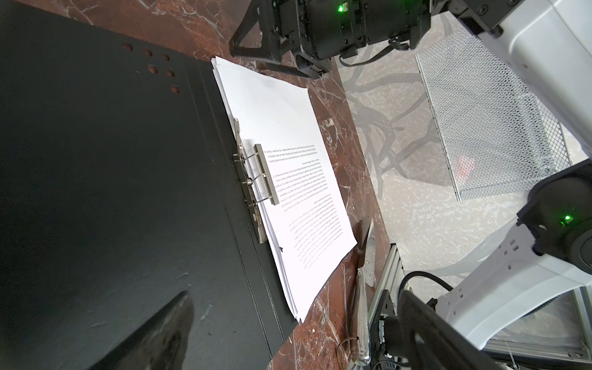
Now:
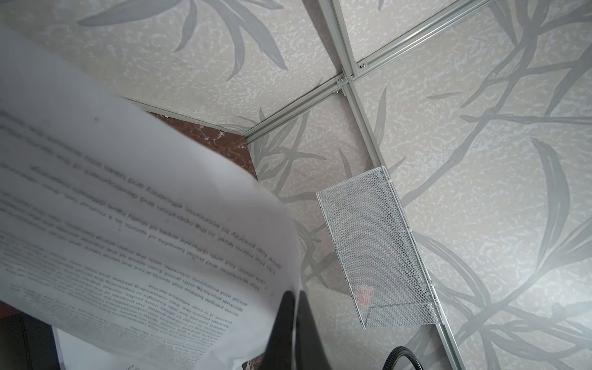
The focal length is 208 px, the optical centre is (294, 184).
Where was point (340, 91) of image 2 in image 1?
out of view
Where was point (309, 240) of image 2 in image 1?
[389, 129]
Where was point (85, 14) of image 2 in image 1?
out of view
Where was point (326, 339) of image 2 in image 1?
[400, 228]
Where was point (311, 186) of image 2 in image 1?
[397, 66]
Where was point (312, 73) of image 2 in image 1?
out of view
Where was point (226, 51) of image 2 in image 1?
out of view
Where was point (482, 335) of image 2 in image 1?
out of view
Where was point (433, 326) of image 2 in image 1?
hidden
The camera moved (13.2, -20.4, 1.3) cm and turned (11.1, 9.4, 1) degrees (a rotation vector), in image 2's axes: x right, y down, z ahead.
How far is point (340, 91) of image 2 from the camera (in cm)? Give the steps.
Same point in image 1: out of view, so can't triangulate
Depth by eye ≈ 61.2 cm
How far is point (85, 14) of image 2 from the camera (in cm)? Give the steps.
Same point in image 1: out of view, so can't triangulate
Depth by eye ≈ 26.5 cm
